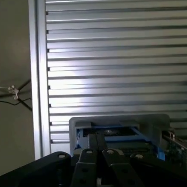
Give me the depth of the rack wall located at x=61, y=111.
=> About 36.7 cm from the camera.
Now find how far point x=170, y=84 is from the rack wall located at x=61, y=111.
=> approx 24.7 cm
Between point x=170, y=84 and point x=1, y=152, which is nearer the lens?
=> Point x=170, y=84, I think.
Roughly how far is point x=169, y=92 from point x=23, y=117 in the actual scene?
=> It comes to 106.7 cm.
How far is point x=183, y=166 located from point x=8, y=121?
=> Roughly 118.0 cm in a straight line.
Check which of point x=183, y=166 and point x=26, y=32 is farther from the camera.
=> Point x=26, y=32 is deeper.
Estimate the distance between the camera and point x=23, y=117.
=> Looks like 118.7 cm.
Distance from point x=1, y=152 to point x=26, y=32?
=> It's about 90.4 cm.
